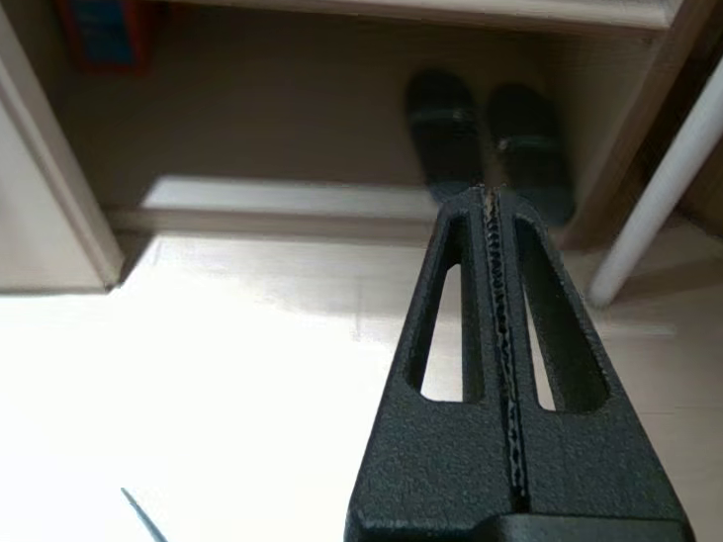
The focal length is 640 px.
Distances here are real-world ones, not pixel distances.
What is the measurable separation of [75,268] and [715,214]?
0.932 meters

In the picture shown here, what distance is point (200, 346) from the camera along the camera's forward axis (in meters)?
0.865

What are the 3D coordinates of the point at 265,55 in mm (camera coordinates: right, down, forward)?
(-160, -359, 1065)

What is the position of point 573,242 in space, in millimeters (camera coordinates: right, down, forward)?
(317, -42, 928)

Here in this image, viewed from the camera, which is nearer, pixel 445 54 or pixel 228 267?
pixel 228 267

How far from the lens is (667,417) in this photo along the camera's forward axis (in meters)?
0.821

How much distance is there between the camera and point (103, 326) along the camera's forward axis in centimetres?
87.4

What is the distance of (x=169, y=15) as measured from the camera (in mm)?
1100

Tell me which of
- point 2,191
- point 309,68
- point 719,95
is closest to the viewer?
point 719,95

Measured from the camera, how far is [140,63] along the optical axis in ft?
3.409

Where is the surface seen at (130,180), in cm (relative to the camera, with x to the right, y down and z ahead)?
(-33.0, -13.0, 93.8)

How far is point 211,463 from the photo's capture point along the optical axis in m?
0.793

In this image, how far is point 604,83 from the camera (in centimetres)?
77.7

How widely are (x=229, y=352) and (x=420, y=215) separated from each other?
324 millimetres

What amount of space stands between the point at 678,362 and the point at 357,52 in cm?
70.8

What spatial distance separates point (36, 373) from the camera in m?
0.838

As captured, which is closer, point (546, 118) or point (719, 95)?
point (719, 95)

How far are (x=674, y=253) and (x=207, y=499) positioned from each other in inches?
29.42

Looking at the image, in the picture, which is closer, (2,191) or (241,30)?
(2,191)

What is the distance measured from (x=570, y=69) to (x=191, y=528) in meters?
0.792

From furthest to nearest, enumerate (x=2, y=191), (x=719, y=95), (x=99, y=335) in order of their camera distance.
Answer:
(x=99, y=335) > (x=2, y=191) > (x=719, y=95)

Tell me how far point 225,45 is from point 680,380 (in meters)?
0.883

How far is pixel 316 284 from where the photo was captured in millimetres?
921
